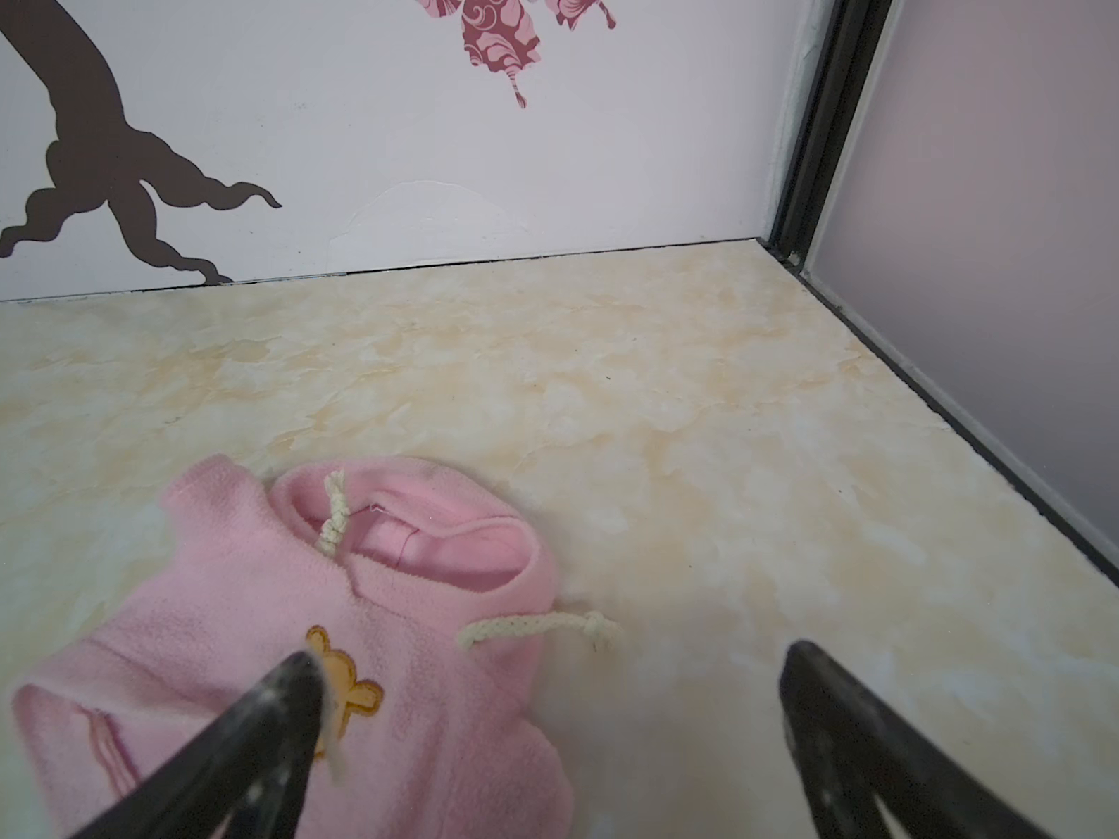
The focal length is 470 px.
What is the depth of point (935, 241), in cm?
34.1
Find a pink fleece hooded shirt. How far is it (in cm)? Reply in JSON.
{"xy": [455, 776], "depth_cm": 15.8}
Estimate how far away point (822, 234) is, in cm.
45.7
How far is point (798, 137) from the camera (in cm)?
44.2
